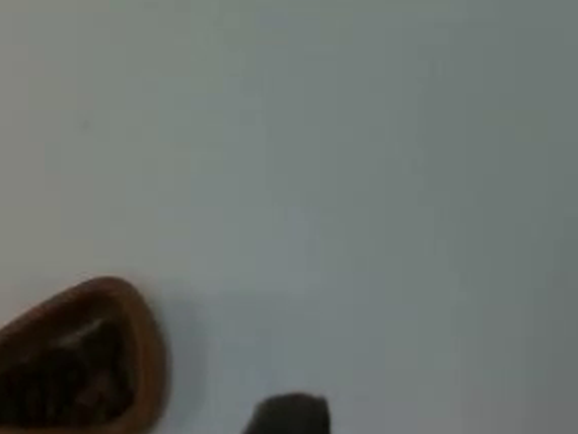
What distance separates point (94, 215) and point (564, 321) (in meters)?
0.228

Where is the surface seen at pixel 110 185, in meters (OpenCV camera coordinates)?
(-0.086, -0.016, 0.609)

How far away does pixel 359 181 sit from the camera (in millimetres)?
590

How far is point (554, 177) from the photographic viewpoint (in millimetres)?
575

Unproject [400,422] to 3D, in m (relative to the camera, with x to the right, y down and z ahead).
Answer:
(0.048, 0.088, 0.533)

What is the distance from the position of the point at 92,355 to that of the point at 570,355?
8.18 inches

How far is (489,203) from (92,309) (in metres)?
0.186

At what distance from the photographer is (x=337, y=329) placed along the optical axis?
0.556 metres

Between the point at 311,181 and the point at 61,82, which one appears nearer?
the point at 311,181

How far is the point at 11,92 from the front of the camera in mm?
643

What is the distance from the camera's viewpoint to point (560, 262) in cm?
55.4

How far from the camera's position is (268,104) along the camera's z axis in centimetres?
61.7

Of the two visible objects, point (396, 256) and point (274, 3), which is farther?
point (274, 3)

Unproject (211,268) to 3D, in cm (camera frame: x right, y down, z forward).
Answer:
(-3.6, 2.4, 58.0)

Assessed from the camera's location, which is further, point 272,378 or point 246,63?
point 246,63

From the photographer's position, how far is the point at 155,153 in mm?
614

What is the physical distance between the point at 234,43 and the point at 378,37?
0.245 ft

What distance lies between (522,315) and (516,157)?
8.1cm

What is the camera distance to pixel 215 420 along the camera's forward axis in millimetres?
546

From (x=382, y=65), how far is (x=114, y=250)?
0.160m

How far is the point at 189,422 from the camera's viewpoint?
547mm
